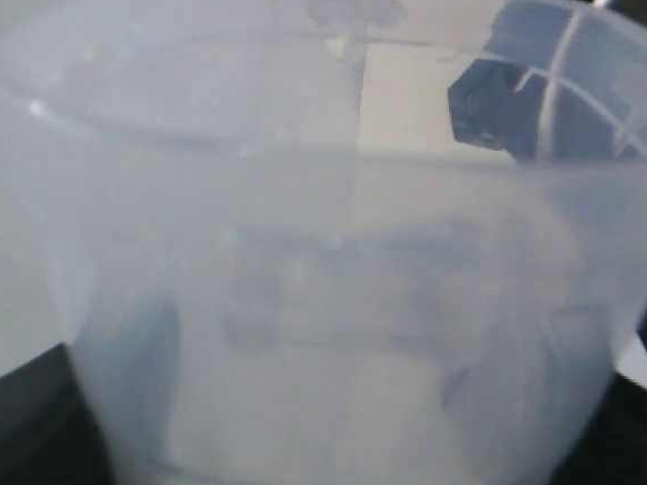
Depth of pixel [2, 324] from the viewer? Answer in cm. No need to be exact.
39
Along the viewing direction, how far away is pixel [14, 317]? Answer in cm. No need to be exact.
39
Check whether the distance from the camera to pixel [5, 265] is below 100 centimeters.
Yes.
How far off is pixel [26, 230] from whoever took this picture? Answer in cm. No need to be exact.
41
